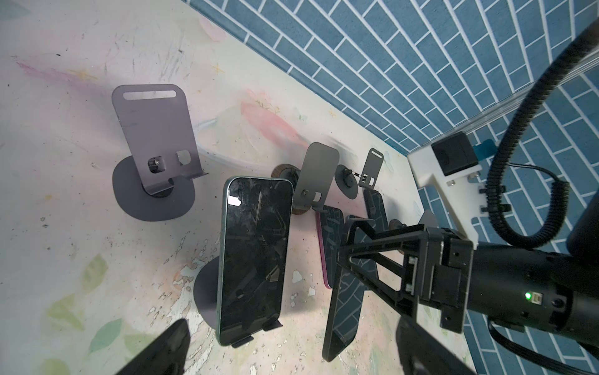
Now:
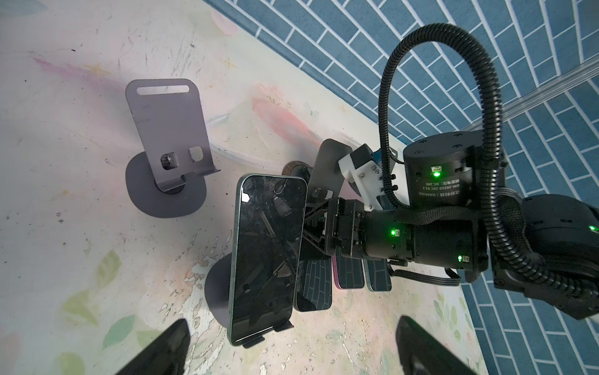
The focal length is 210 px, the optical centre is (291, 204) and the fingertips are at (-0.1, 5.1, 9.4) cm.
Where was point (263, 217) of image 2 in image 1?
[250, 218]
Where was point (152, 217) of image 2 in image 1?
[140, 221]
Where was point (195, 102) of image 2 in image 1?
[183, 107]
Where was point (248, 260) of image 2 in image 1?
[235, 260]
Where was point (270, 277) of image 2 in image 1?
[262, 281]
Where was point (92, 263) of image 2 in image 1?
[78, 267]
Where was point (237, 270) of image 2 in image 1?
[224, 270]
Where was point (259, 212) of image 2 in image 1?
[246, 213]
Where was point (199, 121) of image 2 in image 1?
[186, 125]
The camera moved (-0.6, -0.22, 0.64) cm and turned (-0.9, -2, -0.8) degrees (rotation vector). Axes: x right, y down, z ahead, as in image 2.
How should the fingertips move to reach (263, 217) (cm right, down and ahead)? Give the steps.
Same point in image 1: (250, 218)
Lens distortion: small
With the camera's turn undone = (250, 218) rotated by (0.9, 2, 0.8) degrees = (257, 214)
Shift in x = 257 - 263 = -6 px, too small to triangulate
Estimated depth ≈ 18.0 cm
Right of the camera = (x - centre x) · depth / focal length = (263 - 291) · 18.0 / 210 = -2.4 cm
Down from the camera = (y - centre y) · depth / focal length = (217 - 204) · 18.0 / 210 = 1.1 cm
Offset = (right, down, depth) - fingertips = (-2.4, 1.1, 18.0) - (-0.1, 5.1, 9.4) = (-2.3, -4.0, 8.6) cm
Between the fingers? no
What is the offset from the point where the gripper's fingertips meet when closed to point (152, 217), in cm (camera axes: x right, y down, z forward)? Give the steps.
Same point in image 1: (140, 221)
Lens distortion: small
With the camera's turn undone = (140, 221) rotated by (0.9, 2, 0.8) degrees = (151, 215)
Shift in y = 215 - 217 = -2 px, too small to triangulate
Estimated depth ≈ 23.5 cm
Right of the camera ≈ -15.5 cm
Down from the camera ≈ 1.3 cm
Offset = (right, down, depth) - fingertips = (-15.5, 1.3, 23.5) - (-0.1, 5.1, 9.4) = (-15.4, -3.8, 14.1) cm
Between the fingers? no
